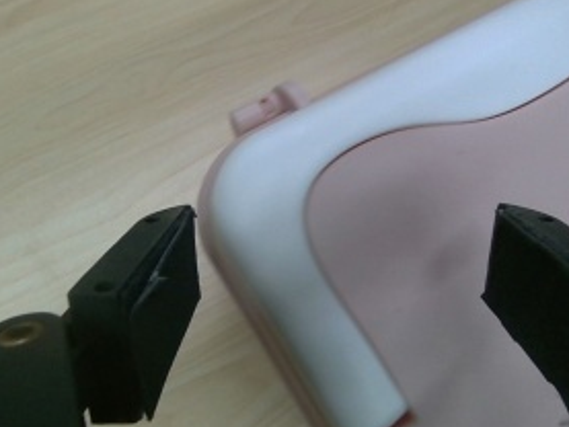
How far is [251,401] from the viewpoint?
0.25 meters

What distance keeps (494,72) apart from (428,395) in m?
0.09

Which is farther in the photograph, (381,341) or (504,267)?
(381,341)

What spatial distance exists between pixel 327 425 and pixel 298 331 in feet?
0.09

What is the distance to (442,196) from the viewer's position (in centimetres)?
11.8

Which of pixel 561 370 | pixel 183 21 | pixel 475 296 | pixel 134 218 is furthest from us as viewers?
pixel 183 21

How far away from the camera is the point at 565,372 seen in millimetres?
72

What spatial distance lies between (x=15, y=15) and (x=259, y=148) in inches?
8.86

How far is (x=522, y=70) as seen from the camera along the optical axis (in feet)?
0.41

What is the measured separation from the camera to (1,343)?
0.06 meters

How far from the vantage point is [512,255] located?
8.5 cm

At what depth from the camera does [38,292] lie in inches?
9.30

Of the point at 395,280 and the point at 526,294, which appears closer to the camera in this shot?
the point at 526,294

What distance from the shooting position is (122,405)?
2.87 inches

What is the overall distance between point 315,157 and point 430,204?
0.110 ft

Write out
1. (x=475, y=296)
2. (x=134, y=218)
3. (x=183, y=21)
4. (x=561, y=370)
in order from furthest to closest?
(x=183, y=21)
(x=134, y=218)
(x=475, y=296)
(x=561, y=370)

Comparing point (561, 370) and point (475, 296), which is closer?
point (561, 370)

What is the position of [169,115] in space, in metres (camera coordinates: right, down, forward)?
(-0.067, -0.057, 0.261)

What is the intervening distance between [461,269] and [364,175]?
33mm

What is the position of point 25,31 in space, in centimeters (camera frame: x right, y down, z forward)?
(-14.5, -10.2, 25.3)

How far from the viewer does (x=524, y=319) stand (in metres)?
0.08

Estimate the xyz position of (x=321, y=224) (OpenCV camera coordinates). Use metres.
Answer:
(0.009, 0.003, 0.110)

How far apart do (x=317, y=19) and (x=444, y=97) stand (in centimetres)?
19.3
